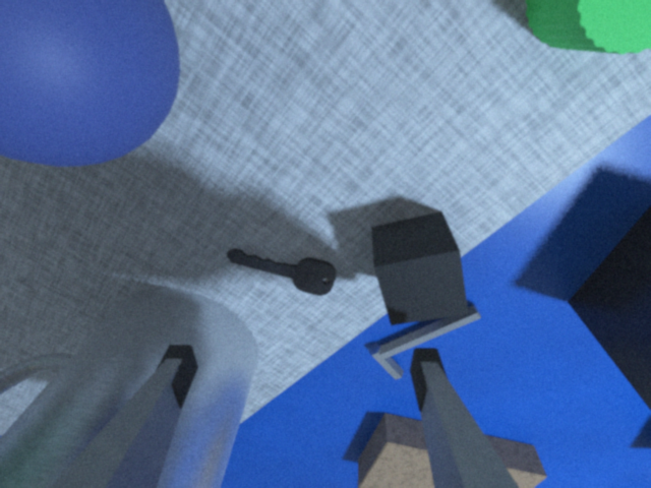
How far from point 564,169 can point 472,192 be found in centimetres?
3.4

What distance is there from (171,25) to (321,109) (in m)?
0.054

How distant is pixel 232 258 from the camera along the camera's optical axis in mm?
165

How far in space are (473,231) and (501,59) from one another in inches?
2.61

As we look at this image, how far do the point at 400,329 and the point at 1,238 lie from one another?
212 millimetres

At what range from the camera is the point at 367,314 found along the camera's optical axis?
18.0cm

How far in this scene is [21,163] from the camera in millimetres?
150

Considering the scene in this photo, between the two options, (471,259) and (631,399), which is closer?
(471,259)

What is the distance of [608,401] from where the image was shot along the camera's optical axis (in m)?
0.200

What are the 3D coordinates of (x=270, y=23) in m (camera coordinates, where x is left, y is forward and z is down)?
(0.019, 0.114, -0.074)

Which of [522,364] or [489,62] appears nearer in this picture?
[489,62]

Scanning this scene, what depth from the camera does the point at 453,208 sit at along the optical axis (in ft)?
0.472

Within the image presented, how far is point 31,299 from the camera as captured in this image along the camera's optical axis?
0.196 meters

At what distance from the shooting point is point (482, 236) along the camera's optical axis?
149 millimetres

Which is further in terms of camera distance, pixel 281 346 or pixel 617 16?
pixel 281 346

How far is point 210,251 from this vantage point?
0.547ft

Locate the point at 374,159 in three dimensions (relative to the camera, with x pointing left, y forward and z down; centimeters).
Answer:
(-2.0, 13.5, -3.4)

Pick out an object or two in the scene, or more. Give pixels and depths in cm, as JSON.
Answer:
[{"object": "hex key", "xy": [417, 338], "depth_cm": 17.7}, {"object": "ball", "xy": [83, 78], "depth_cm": 7.5}, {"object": "mug", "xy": [121, 375], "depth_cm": 13.6}, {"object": "block", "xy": [419, 269], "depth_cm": 12.5}, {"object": "box", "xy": [409, 461], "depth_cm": 21.6}]
